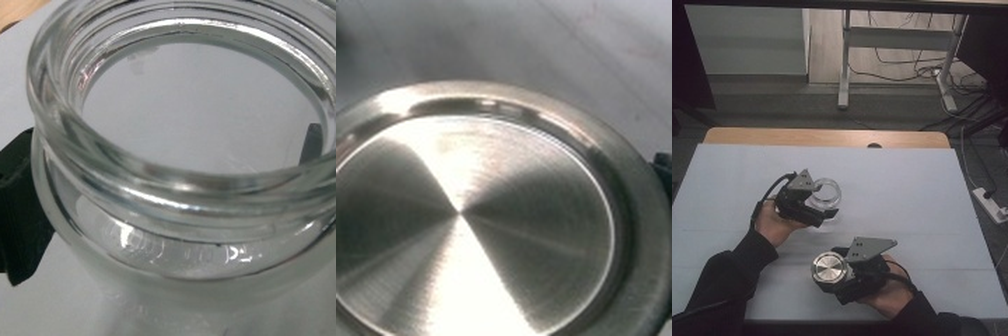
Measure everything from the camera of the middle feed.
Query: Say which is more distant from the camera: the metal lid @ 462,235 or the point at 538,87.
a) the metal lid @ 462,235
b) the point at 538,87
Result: b) the point at 538,87
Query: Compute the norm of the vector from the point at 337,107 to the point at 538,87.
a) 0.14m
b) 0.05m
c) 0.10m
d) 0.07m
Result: c) 0.10m
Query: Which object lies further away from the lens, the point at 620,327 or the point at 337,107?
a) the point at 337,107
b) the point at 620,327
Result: a) the point at 337,107
